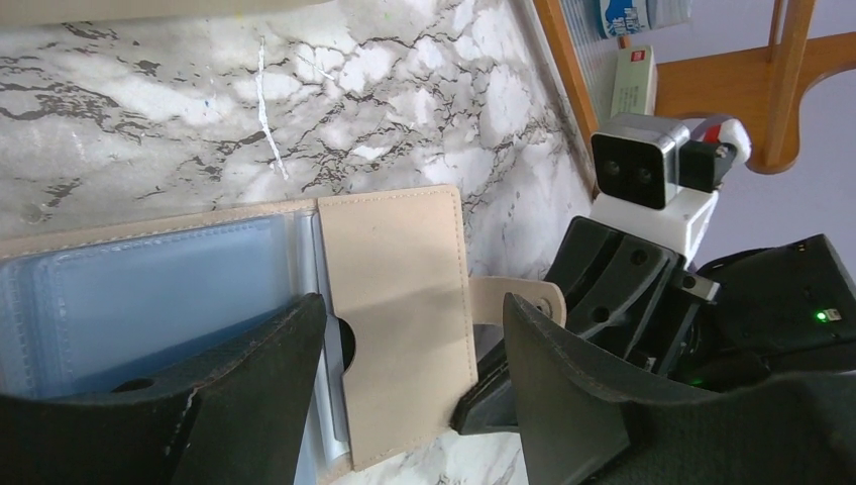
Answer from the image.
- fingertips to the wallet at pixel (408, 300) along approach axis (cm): 1
